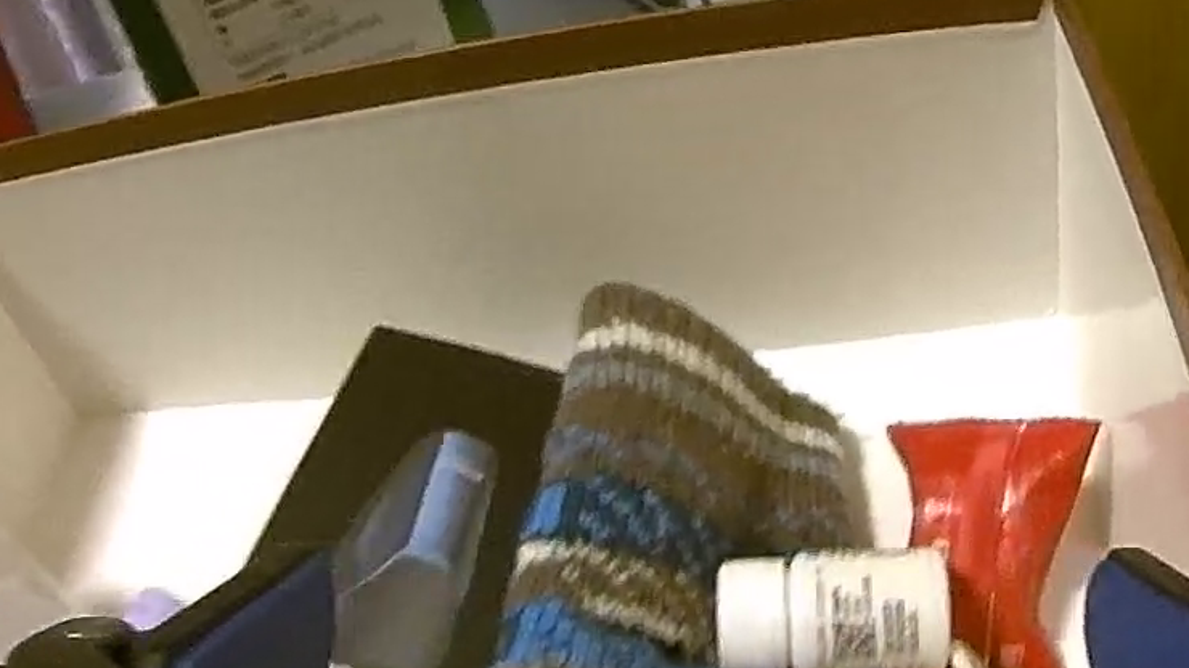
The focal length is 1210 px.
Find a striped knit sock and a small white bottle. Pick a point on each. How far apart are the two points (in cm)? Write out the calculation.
Striped knit sock: at (651, 575), depth ≈ 23.9 cm
Small white bottle: at (836, 615), depth ≈ 23.5 cm
Difference across the image ≈ 3.8 cm
Depth difference = 23.9 - 23.5 = 0.4 cm
Total distance = sqrt(difference across the image^2 + depth difference^2) = sqrt(3.8^2 + 0.4^2) = 3.8 cm
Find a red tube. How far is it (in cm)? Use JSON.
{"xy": [996, 511], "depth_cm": 26.2}
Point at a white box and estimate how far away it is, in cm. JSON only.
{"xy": [458, 190], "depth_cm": 31.5}
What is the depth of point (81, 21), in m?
1.415
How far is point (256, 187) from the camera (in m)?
0.317
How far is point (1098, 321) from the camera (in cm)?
27.8
